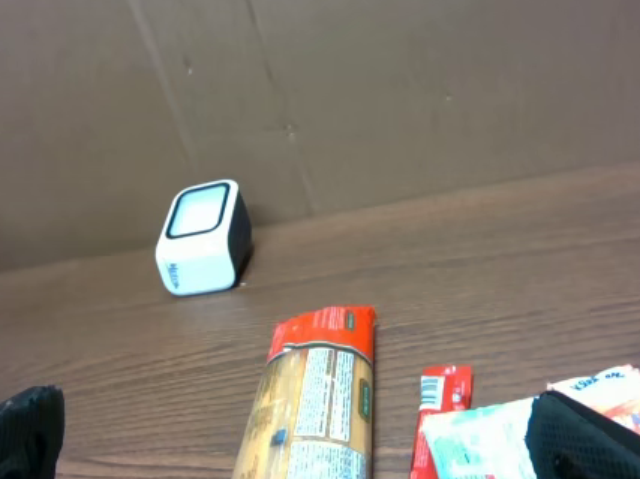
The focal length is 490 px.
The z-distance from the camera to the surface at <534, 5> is 49.5 cm.
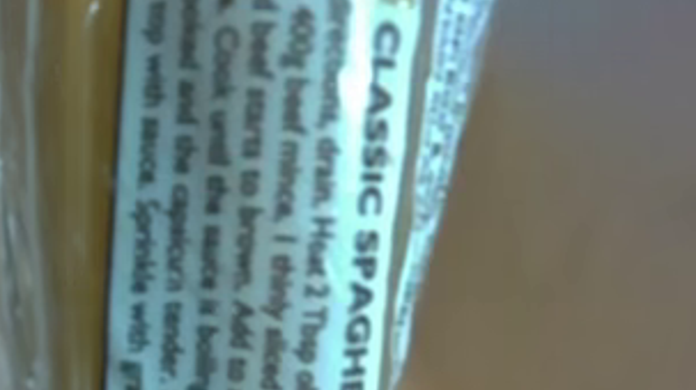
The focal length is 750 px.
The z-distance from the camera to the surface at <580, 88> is 33.4 cm.
